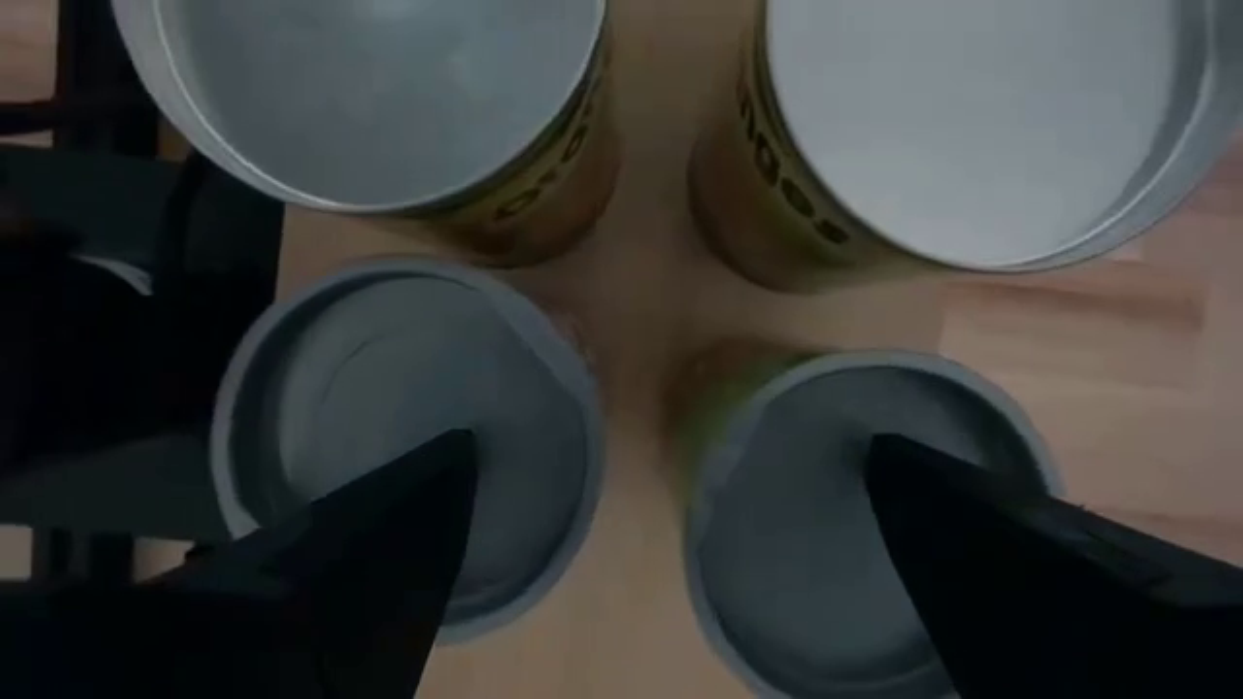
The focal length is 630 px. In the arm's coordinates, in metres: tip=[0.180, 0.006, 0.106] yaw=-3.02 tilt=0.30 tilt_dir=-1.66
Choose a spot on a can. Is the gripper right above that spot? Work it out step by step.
Can: at (942, 134)
Where the gripper would land: (643, 404)
Offset right in the image ~ 0.033 m
Offset up in the image ~ 0.051 m
Image right, in the arm's axes = (cos(yaw), sin(yaw)) = (cos(-3.02), sin(-3.02)) = (-0.993, -0.121)
Image up, in the arm's axes = (-sin(yaw), cos(yaw)) = (0.121, -0.993)
Move = offset right * image right + offset up * image up = 0.033 * (-0.993, -0.121) + 0.051 * (0.121, -0.993) = (-0.027, -0.055) m
Target = tip + move = (0.180, 0.006) + (-0.027, -0.055) = (0.153, -0.049) m
Length of the move = sqrt((-0.027)**2 + (-0.055)**2) = 0.061 m
Lined up (within 0.02 m)? 0.061 >= 0.02, so no
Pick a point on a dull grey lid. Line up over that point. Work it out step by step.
Dull grey lid: at (808, 620)
Where the gripper would land: (643, 404)
Offset right in the image ~ 0.025 m
Offset up in the image ~ -0.030 m
Image right, in the arm's axes = (cos(yaw), sin(yaw)) = (cos(-3.02), sin(-3.02)) = (-0.993, -0.121)
Image up, in the arm's axes = (-sin(yaw), cos(yaw)) = (0.121, -0.993)
Move = offset right * image right + offset up * image up = 0.025 * (-0.993, -0.121) + (-0.030) * (0.121, -0.993) = (-0.028, 0.027) m
Target = tip + move = (0.180, 0.006) + (-0.028, 0.027) = (0.152, 0.033) m
Length of the move = sqrt((-0.028)**2 + 0.027**2) = 0.039 m
Already lined up (within 0.02 m)? 0.039 >= 0.02, so no
